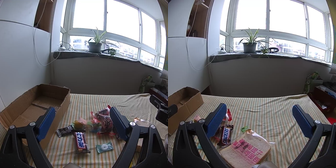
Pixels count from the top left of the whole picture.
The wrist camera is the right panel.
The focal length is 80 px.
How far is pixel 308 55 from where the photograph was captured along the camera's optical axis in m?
1.33

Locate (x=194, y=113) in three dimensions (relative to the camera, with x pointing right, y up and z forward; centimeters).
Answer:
(-25.0, -12.8, 26.0)

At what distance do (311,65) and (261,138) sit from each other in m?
0.91

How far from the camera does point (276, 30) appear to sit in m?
1.23

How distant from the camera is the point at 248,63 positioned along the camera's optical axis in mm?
732

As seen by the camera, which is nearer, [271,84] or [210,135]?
[210,135]

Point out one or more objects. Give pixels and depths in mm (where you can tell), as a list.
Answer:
- striped bedspread (271, 113): 288 mm
- bagged toast slice (246, 150)

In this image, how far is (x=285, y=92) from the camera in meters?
0.84

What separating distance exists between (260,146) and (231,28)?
1.66m

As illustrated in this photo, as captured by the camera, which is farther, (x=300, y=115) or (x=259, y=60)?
(x=259, y=60)

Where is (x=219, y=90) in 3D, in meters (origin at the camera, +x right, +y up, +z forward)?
(-0.374, -0.077, 0.872)

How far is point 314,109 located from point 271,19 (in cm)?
162.0

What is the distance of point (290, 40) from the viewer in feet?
4.15

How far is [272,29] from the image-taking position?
122.8 centimetres

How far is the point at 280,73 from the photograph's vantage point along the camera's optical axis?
755mm

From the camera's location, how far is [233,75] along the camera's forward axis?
0.79m

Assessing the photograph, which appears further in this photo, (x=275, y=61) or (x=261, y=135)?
(x=275, y=61)

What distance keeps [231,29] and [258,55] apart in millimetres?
1050
